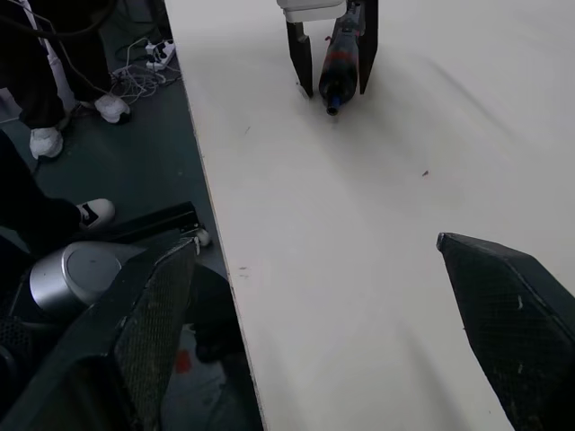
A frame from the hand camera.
Can you tell how far the spot at pixel x=501, y=248 is from the camera, in cm? 8.3
Any idea how far the spot at pixel x=178, y=307 is from the spot at pixel x=129, y=103, in cm? 161.8
is the spot at pixel x=129, y=103 nearer to camera compared to the spot at pixel x=314, y=97 no
Say whether the spot at pixel x=391, y=118 is located less than 53 cm from the camera that shot this. yes
